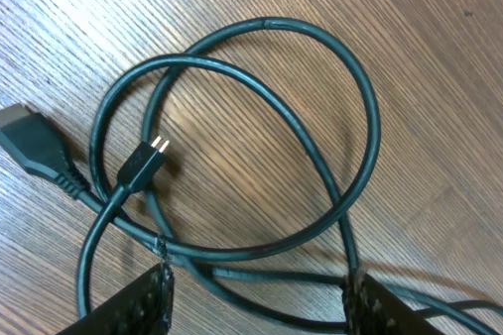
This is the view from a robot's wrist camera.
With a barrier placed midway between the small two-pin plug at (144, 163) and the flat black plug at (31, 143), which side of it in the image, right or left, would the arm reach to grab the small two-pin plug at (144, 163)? right
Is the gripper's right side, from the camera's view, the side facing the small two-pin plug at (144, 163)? no
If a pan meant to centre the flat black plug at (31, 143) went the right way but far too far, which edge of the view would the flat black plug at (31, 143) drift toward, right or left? right
